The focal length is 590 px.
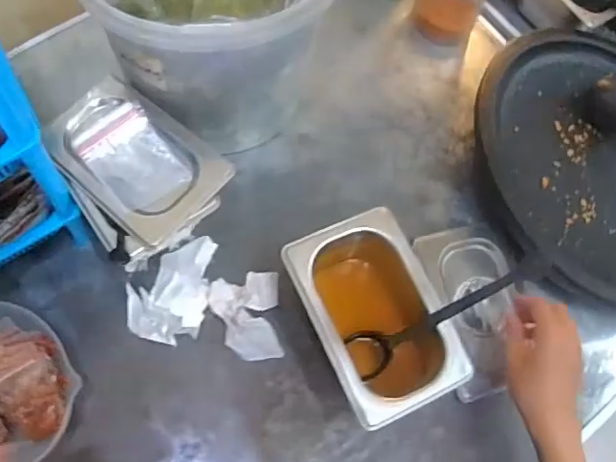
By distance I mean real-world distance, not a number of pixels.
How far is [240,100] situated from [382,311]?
247 mm

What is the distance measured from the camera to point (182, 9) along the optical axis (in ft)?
1.573

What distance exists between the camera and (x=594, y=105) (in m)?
0.693

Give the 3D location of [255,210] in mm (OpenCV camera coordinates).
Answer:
(-59, -23, 663)

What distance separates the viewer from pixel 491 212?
66.6cm

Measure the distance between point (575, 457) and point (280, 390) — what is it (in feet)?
0.952

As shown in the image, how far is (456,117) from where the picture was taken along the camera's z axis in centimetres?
72.4

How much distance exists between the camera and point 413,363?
542mm

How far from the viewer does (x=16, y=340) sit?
47.2cm

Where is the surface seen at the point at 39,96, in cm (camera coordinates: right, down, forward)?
(-34.2, -17.6, 69.2)

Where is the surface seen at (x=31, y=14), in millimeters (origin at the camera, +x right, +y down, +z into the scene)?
(-412, -337, 788)

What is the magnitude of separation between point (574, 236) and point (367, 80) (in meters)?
0.309

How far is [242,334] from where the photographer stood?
569mm

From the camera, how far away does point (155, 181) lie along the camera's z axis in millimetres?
533

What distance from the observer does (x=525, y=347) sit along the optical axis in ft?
1.614
